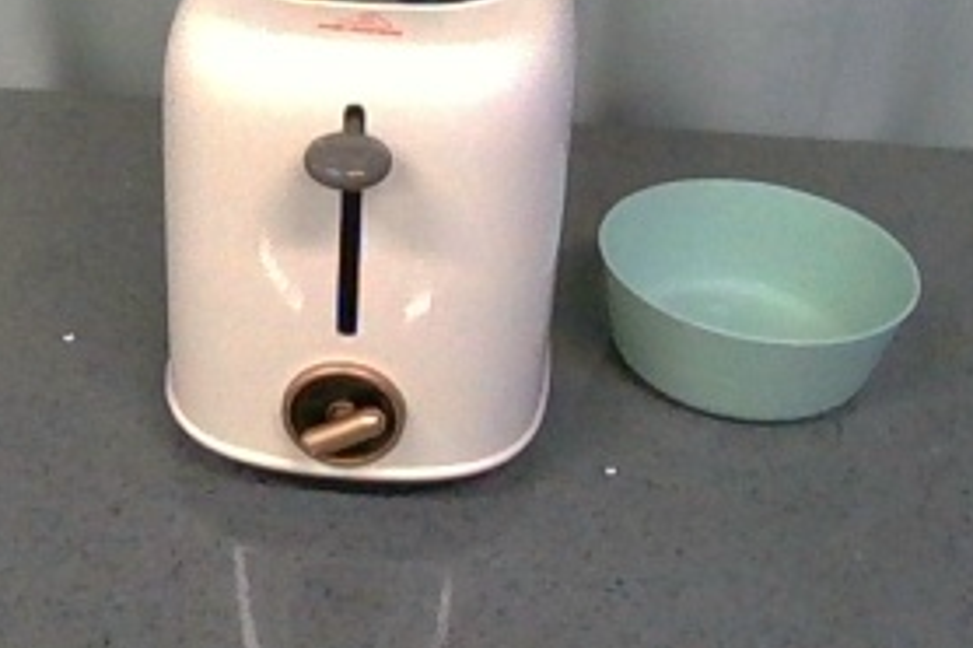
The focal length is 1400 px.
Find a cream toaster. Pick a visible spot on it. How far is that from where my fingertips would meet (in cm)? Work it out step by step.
Where the fingertips would meet: at (432, 594), depth ≈ 10.2 cm
Cream toaster: at (369, 138), depth ≈ 38.3 cm
Forward = object depth - fingertip depth = 38.3 - 10.2 = 28.1 cm
Right of the fingertips ≈ 0.7 cm
Down from the fingertips ≈ -6.6 cm
Straight-line distance = √(forward² + right² + down²) = √(28.1² + 0.7² + (-6.6)²) = 28.9 cm
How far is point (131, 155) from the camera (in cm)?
70.5
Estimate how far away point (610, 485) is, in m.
0.48
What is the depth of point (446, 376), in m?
0.43
